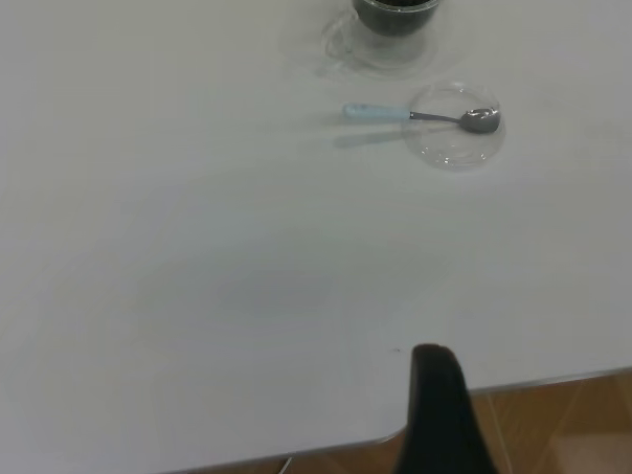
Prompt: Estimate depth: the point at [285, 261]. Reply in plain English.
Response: Looking through the camera, the point at [285, 261] is about 49.9 cm away.

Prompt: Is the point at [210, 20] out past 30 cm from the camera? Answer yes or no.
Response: Yes

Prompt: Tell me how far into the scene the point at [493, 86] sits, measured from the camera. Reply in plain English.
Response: Seen from the camera, the point at [493, 86] lies at a depth of 57.6 cm.

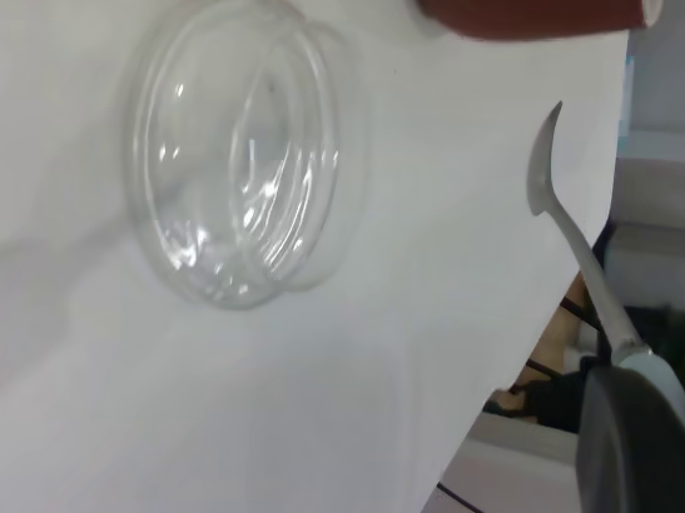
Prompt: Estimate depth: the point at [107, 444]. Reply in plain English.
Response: Looking through the camera, the point at [107, 444] is about 19.2 cm away.

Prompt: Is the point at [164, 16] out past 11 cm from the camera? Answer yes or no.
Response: Yes

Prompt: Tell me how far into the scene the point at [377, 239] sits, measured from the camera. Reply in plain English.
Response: Seen from the camera, the point at [377, 239] lies at a depth of 31.3 cm.

